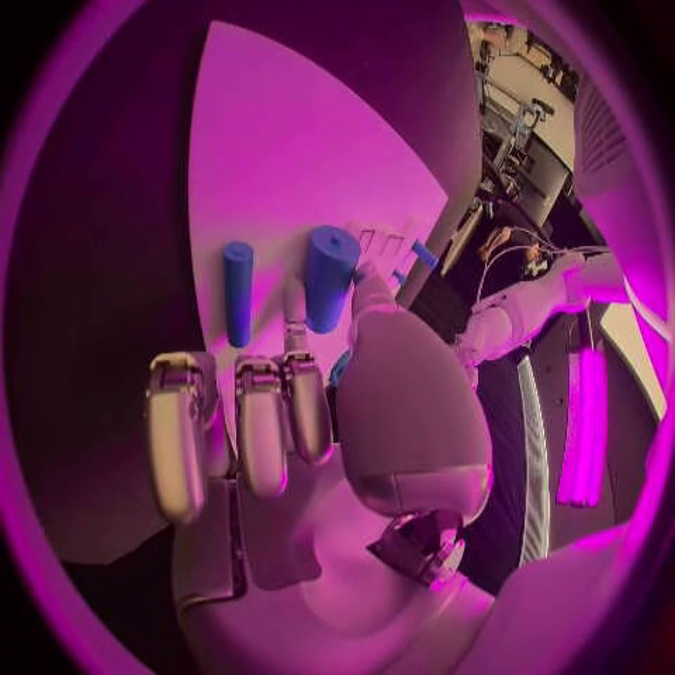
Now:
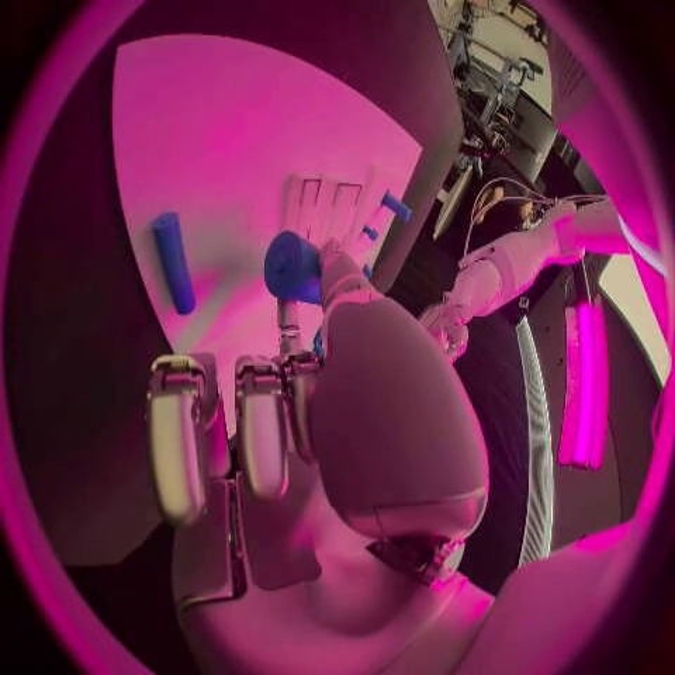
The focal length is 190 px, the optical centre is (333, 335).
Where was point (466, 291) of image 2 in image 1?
[477, 336]
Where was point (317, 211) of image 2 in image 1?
[365, 259]
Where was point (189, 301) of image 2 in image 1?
[245, 336]
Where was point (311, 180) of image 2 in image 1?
[367, 231]
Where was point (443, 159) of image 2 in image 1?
[462, 205]
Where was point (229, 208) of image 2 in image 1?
[293, 247]
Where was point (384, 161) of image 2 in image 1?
[419, 211]
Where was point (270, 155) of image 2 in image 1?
[336, 201]
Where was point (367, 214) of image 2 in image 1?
[399, 259]
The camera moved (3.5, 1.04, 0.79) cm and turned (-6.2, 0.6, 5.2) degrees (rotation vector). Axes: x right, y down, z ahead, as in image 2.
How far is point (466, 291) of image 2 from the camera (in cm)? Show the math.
Same point in image 1: (477, 336)
Lens distortion: too large to triangulate
Depth by eye ≈ 31.0 cm
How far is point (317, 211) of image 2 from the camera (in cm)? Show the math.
Same point in image 1: (365, 259)
Lens distortion: too large to triangulate
Depth by eye ≈ 14.7 cm
